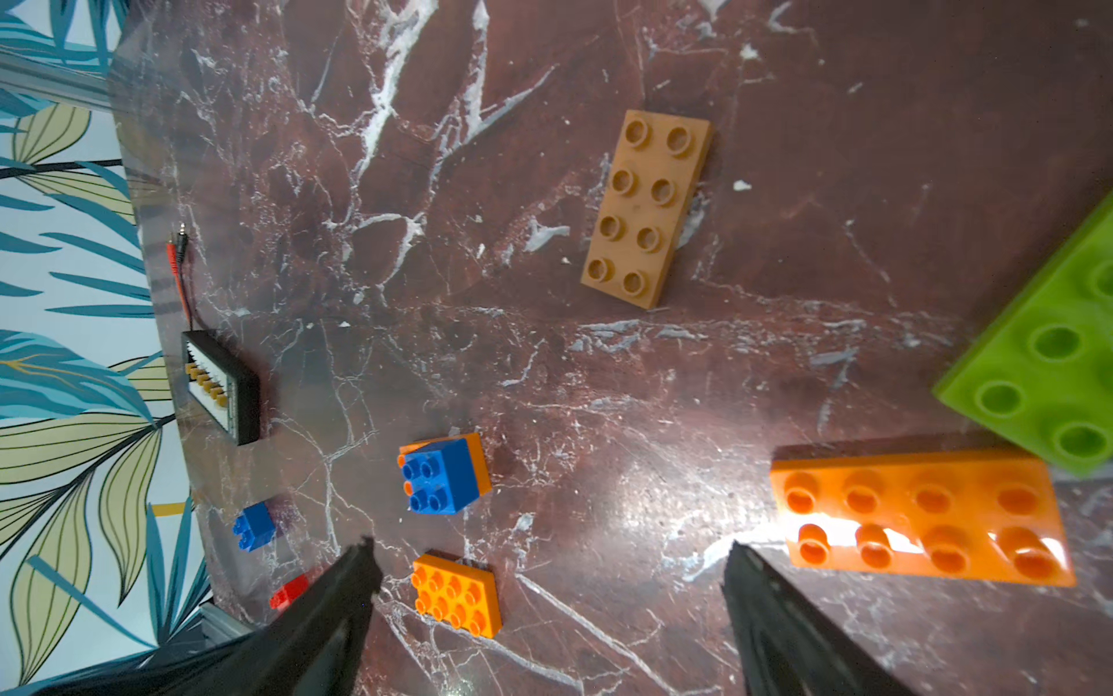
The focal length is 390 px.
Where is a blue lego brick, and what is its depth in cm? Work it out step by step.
Pixel: (438, 472)
Edges: (411, 485), (474, 471)
Span in pixels = sqrt((474 - 411)**2 + (485 - 471)**2) = 65 px
True span ~ 3.6 cm
Distance = focal length * true span / span in pixels = 390 * 3.6 / 65 = 21.6 cm
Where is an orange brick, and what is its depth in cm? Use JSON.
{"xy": [941, 513], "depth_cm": 11.2}
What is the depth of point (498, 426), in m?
0.216
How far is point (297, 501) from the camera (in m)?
0.366
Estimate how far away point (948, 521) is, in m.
0.113
